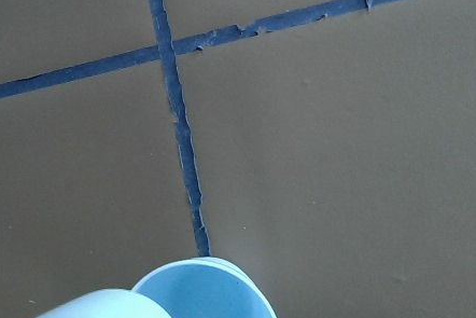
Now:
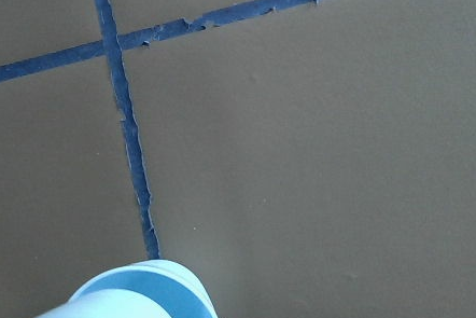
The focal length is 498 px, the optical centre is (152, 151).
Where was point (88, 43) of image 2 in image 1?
[144, 48]
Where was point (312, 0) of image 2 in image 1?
[364, 7]
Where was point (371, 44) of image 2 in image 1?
[423, 51]
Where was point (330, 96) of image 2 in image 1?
[381, 101]
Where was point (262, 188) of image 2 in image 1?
[312, 190]
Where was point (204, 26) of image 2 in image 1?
[256, 32]
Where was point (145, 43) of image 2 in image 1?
[199, 48]
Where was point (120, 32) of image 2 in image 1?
[174, 38]
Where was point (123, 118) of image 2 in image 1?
[176, 120]
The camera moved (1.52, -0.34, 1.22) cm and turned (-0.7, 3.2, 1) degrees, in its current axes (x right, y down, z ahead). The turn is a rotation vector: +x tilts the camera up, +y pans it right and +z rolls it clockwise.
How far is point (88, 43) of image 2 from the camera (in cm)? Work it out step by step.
In image 1: (144, 48)
Lens distortion: small
With the camera's turn undone = (144, 48) rotated by (0.7, -3.2, -1) degrees = (114, 42)
Parallax in x = 114 - 88 = 26 px
Pixels from centre = 114 - 152 = -38 px
Depth = (focal length × move right - pixels from centre × move ahead) / parallax = (498 × 1.52 - (-38) × 1.22) / 26 = (756.96 - (-46.36)) / 26 = 803.32 / 26 = 30.9 cm
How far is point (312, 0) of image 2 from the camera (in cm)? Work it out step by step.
In image 1: (364, 7)
Lens distortion: small
With the camera's turn undone = (364, 7) rotated by (0.7, -3.2, -1) degrees = (330, 0)
Parallax in x = 330 - 312 = 18 px
Pixels from centre = 330 - 152 = 178 px
Depth = (focal length × move right - pixels from centre × move ahead) / parallax = (498 × 1.52 - 178 × 1.22) / 18 = (756.96 - 217.16) / 18 = 539.8 / 18 = 30.0 cm
